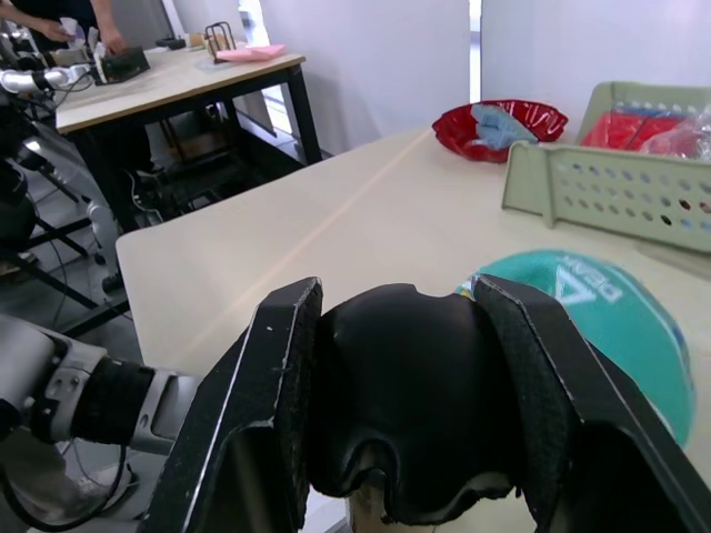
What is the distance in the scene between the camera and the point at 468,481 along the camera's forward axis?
0.066 metres

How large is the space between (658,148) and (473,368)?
0.508m

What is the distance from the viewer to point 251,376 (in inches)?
2.48

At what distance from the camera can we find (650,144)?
463 millimetres

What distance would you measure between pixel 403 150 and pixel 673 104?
422mm

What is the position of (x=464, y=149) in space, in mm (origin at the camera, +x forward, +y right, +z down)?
(722, 181, -189)

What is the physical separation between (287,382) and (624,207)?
0.508 metres

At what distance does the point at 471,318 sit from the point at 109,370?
317mm

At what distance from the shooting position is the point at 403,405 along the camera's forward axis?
7.0 centimetres

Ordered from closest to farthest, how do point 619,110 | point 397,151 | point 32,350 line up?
1. point 32,350
2. point 619,110
3. point 397,151

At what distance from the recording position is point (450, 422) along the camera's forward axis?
0.069 meters

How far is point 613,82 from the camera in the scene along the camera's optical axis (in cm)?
60.7

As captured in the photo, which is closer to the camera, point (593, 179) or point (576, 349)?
point (576, 349)

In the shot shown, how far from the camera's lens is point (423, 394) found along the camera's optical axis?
7.1cm

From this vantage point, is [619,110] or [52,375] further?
[619,110]

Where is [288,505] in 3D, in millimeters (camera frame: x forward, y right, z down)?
(61, -10, 35)

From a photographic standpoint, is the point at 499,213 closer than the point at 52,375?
No

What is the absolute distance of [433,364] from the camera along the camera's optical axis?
0.074 m

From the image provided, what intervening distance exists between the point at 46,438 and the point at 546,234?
545 millimetres

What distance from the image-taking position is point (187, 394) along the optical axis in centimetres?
31.6

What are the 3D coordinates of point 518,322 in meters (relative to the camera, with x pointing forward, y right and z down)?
(0.073, 0.027, 0.010)

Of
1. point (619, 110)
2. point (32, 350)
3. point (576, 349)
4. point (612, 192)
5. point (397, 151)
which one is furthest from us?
point (397, 151)

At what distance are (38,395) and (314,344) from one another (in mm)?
308
